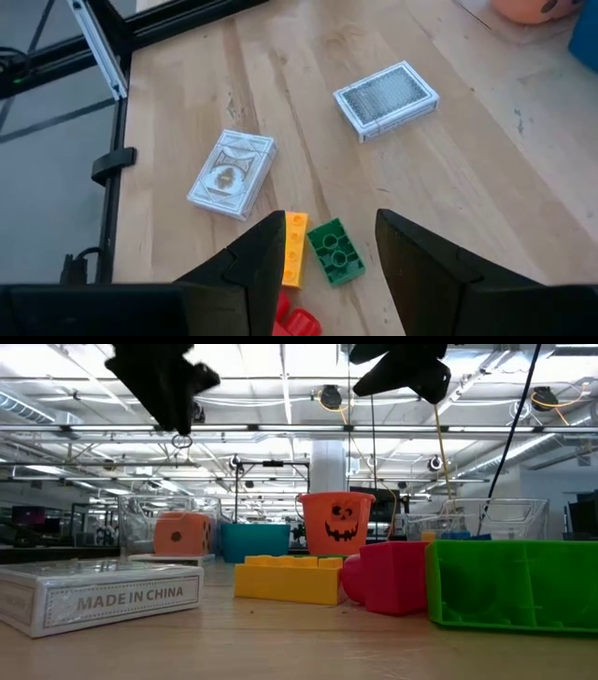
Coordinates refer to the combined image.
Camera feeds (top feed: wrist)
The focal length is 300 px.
Relative to the gripper, the yellow brick at (295,247) is on the left.
Getting the TCP in line with the green brick at (334,250) takes 0.7 in right and 3.8 in down.
Projected onto the approach axis, the distance from the fingertips to the yellow brick at (295,247) comes to 4.8 in.
In the wrist camera frame, the gripper points at the yellow brick at (295,247) by going down.
